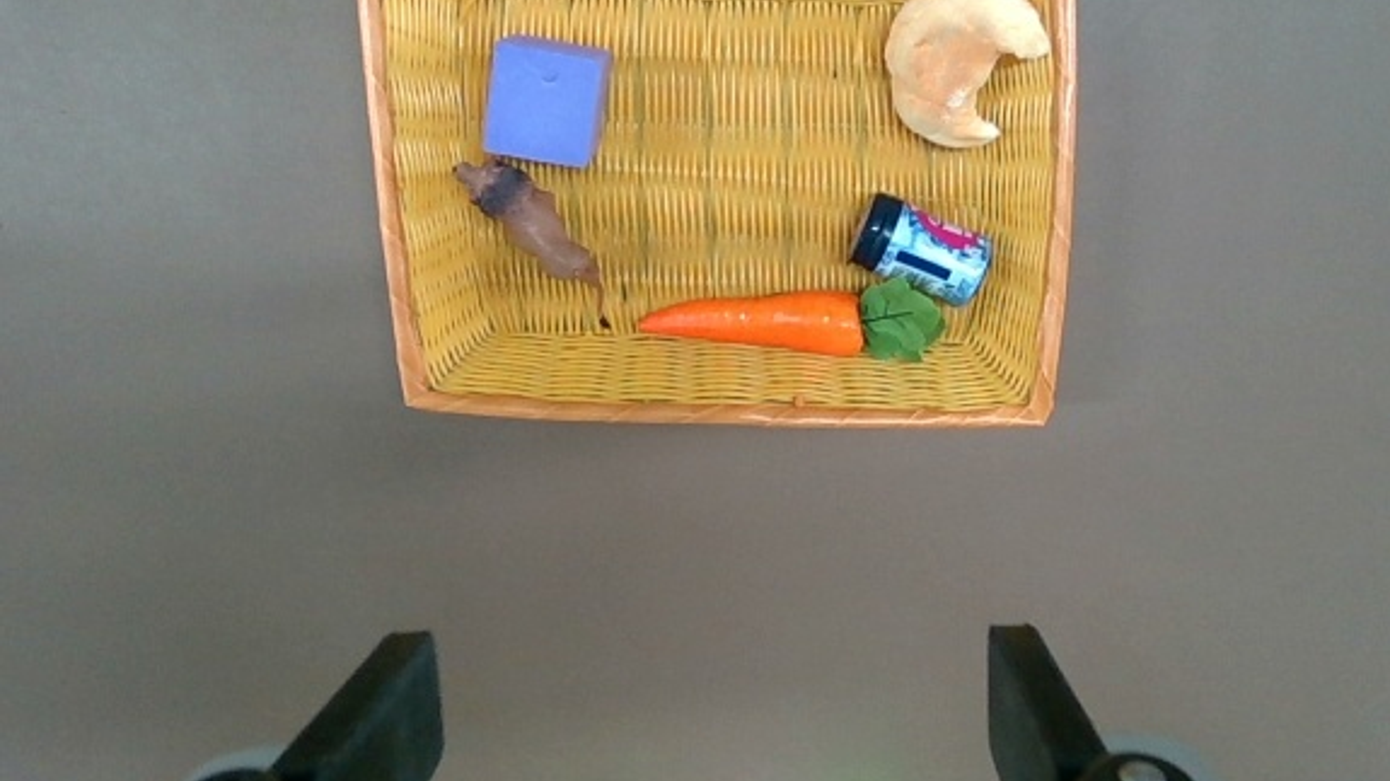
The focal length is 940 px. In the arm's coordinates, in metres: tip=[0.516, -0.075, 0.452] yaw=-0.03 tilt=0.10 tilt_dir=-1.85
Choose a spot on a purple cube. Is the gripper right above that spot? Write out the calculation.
Purple cube: at (545, 81)
Going straight down, the gripper lands at: (771, 248)
Gap right in the picture ≈ -0.124 m
Gap up in the picture ≈ 0.104 m
Picture right, in the arm's axes = (cos(yaw), sin(yaw)) = (cos(-0.03), sin(-0.03)) = (1.000, -0.030)
Picture up, in the arm's axes = (-sin(yaw), cos(yaw)) = (0.030, 1.000)
Move = gap right × picture right + gap up × picture up = -0.124 × (1.000, -0.030) + 0.104 × (0.030, 1.000) = (-0.121, 0.108) m
New position = tip + move = (0.516, -0.075) + (-0.121, 0.108) = (0.395, 0.033) m
Length of the move = √((-0.121)² + 0.108²) = 0.162 m
Lined up (within 0.02 m)? 0.162 ≥ 0.02, so no
